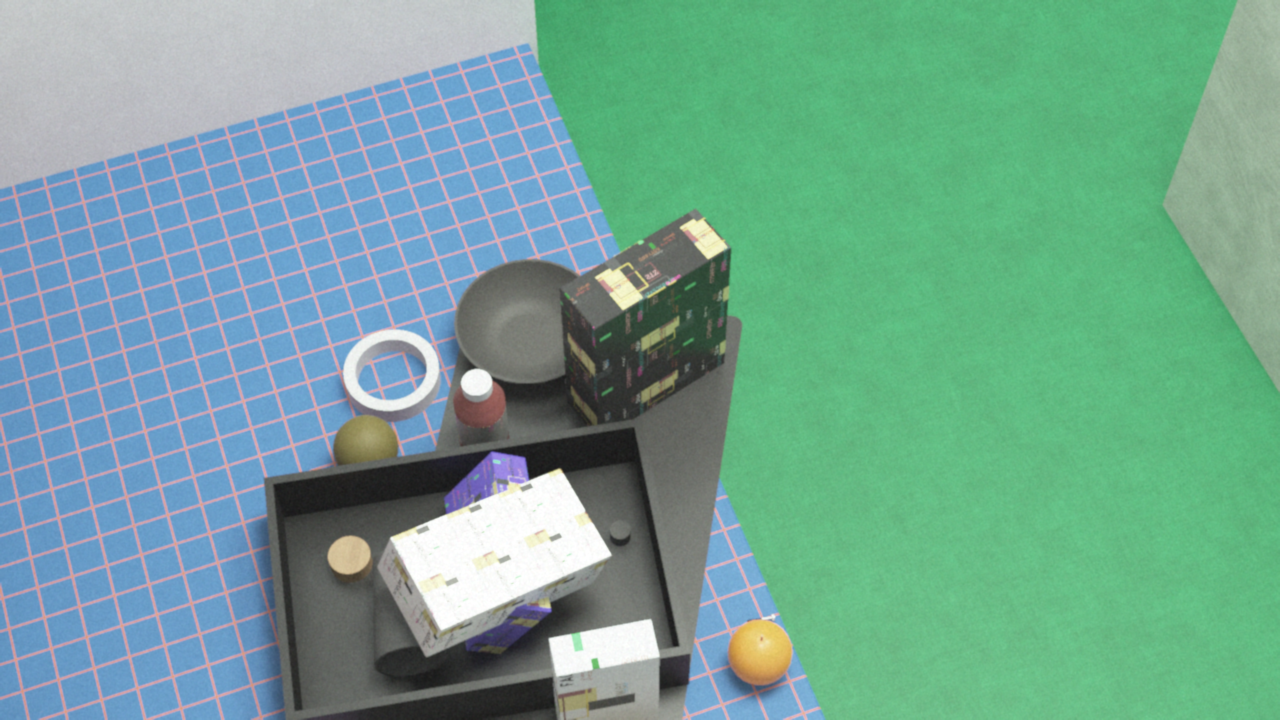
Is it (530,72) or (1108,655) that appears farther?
(1108,655)

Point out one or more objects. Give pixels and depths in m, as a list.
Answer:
- box (646, 321): 1.959 m

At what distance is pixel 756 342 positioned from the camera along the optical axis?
3.227m

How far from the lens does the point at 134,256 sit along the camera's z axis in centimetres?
221.5

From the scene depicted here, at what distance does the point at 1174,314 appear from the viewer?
10.674ft

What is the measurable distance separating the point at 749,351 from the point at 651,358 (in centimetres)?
120.5

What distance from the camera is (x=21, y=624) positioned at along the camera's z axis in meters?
1.980

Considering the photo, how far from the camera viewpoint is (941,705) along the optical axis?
289.6 centimetres

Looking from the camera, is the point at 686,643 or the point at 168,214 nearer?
the point at 686,643

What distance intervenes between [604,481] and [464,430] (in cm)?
15.4

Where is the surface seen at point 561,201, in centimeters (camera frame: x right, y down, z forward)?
(-8.8, -17.9, 225.4)

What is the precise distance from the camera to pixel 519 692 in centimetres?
188.5

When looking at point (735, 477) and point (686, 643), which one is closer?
point (686, 643)

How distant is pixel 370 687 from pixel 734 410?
1.309m

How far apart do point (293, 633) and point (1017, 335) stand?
162.3 cm

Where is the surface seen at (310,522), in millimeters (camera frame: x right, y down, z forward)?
(-335, 165, 2035)

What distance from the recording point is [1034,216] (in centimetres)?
335.8

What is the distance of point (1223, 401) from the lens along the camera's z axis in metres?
3.166
